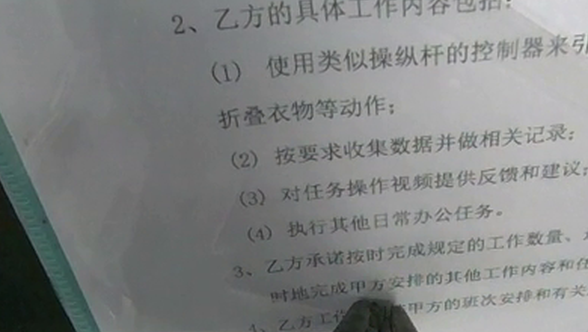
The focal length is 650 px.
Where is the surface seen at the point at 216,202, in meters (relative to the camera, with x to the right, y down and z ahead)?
(-0.014, 0.007, 0.128)

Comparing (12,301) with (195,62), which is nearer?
(195,62)

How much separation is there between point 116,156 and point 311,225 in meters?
0.038

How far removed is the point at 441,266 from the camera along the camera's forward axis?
0.449ft

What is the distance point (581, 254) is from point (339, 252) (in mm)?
53

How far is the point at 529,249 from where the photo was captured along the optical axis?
13.4 centimetres

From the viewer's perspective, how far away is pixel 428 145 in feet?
0.394

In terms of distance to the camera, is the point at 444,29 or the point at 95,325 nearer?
the point at 444,29

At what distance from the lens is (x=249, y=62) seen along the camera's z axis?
0.112 meters

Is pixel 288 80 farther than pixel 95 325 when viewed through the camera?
No

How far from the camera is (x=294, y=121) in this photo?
118mm

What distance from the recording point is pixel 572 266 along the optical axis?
137mm

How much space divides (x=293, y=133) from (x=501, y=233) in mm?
49

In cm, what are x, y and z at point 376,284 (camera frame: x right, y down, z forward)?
(1.8, 2.6, 14.0)

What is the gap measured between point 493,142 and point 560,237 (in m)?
0.030

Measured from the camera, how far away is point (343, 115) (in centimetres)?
11.7

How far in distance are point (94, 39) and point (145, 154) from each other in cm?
2.2

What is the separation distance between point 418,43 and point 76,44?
55 millimetres

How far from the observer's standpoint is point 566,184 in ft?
0.409

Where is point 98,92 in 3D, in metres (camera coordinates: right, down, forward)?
(-0.032, -0.012, 0.116)

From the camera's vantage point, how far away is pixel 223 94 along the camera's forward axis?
0.115 meters
